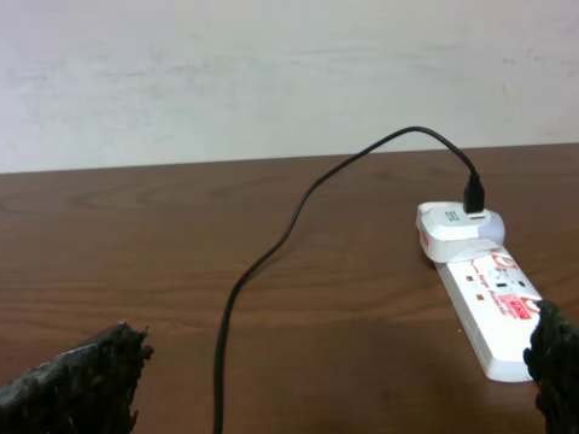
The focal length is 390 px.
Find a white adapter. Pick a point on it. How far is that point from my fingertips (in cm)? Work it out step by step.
Where the fingertips would meet: pixel (324, 358), depth ≈ 9.5 cm
White adapter: pixel (493, 295), depth ≈ 30.5 cm
Ahead = object depth - fingertip depth = 30.5 - 9.5 = 21.0 cm
Right of the fingertips ≈ 13.2 cm
Down from the fingertips ≈ 2.9 cm
Straight-line distance = sqrt(ahead^2 + right^2 + down^2) = sqrt(21.0^2 + 13.2^2 + 2.9^2) = 25.0 cm
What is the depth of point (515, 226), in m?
0.429
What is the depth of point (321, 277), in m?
0.373
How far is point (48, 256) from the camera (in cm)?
42.7
